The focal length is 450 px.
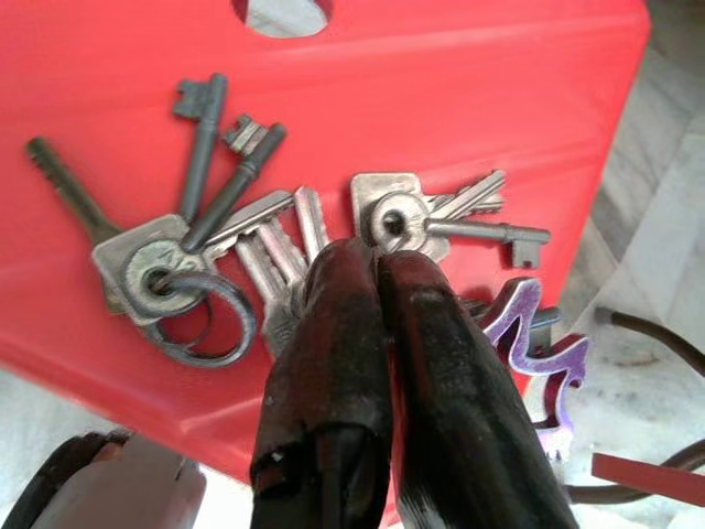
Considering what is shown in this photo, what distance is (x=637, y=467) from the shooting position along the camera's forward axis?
35.7cm

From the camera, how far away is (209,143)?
122 millimetres

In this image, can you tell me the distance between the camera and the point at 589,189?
0.626 feet

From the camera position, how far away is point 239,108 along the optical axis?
0.132 m

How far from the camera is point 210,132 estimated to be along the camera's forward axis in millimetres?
123

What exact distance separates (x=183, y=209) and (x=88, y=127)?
32 millimetres

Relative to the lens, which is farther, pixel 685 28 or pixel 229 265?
pixel 685 28

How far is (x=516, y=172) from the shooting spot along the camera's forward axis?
165mm

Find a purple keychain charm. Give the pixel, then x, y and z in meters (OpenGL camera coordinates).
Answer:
[539,367], at (0.064, -0.037, -0.155)

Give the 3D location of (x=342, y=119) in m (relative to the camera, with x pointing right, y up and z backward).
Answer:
(-0.003, 0.045, -0.144)

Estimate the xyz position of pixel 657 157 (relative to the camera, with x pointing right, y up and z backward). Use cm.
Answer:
(56.3, 19.1, -82.6)

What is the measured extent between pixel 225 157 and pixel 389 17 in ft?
0.229

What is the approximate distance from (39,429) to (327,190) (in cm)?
51.4

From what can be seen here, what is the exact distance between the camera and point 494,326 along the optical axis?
13.9 cm

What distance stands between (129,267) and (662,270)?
89.0 cm

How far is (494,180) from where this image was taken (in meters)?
0.161

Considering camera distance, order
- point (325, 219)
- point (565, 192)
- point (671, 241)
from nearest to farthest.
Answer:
point (325, 219), point (565, 192), point (671, 241)

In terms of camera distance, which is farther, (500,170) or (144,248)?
(500,170)
